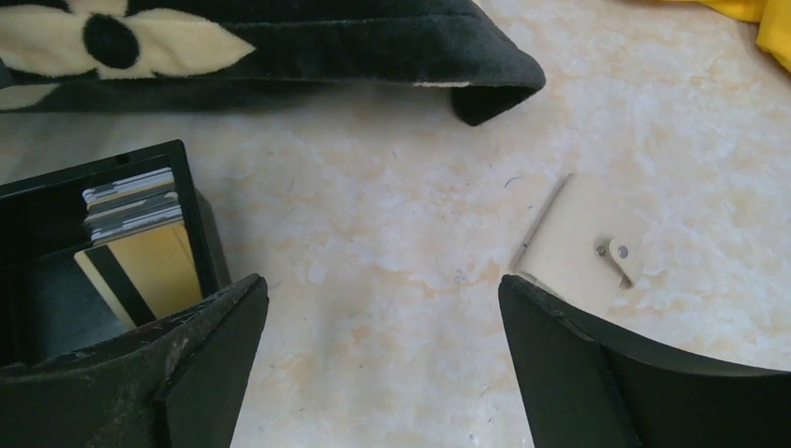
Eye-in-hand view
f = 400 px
To align with the gripper, the black box at (59, 317) must be shifted in the image frame to the right.
Looking at the image, the black patterned pillow at (100, 55) is positioned relative to the black box at (59, 317) in this vertical direction: up.
Looking at the gripper, you'd find the black patterned pillow at (100, 55) off to the left in this shot.
